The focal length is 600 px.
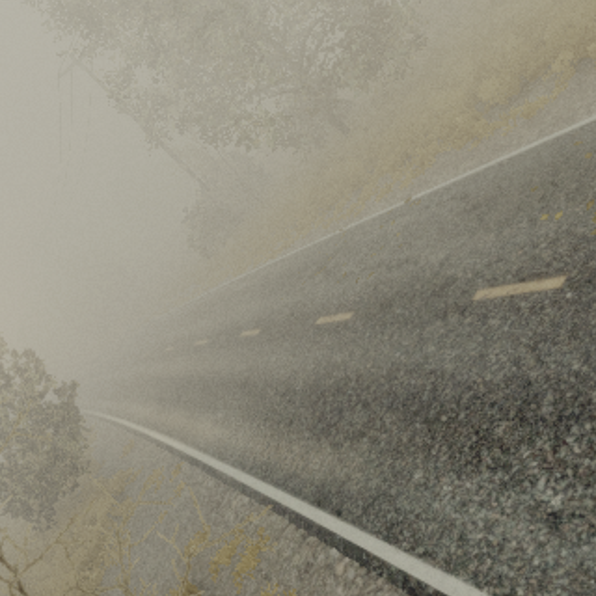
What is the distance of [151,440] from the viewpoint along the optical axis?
18089 millimetres

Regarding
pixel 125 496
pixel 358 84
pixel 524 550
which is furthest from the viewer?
pixel 358 84

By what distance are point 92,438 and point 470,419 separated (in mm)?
24231

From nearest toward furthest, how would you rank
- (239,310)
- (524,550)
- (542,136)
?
(524,550) → (542,136) → (239,310)

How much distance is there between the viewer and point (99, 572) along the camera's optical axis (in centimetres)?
1358

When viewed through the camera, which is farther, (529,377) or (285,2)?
(285,2)

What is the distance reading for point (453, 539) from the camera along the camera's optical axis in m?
5.57

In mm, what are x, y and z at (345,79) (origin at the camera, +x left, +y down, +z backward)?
(-1647, -7446, -21610)

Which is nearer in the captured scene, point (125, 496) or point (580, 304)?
point (580, 304)

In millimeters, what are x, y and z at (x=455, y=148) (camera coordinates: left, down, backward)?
(-3600, -3342, -14072)

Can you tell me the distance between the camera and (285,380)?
11892 mm

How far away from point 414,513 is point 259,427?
18.2 feet

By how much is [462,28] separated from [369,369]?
17.5m

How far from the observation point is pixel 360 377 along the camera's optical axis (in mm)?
9365

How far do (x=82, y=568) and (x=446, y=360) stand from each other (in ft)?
40.9

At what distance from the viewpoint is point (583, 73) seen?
11.4 metres

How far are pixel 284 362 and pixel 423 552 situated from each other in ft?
23.7

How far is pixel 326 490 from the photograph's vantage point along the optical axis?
26.2ft

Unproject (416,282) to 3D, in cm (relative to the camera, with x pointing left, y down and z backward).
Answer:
(-200, -21, -1015)

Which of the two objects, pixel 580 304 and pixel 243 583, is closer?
pixel 580 304

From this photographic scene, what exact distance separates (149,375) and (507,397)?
819 inches

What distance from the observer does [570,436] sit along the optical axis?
5269 millimetres

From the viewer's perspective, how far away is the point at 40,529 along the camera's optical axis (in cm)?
2024
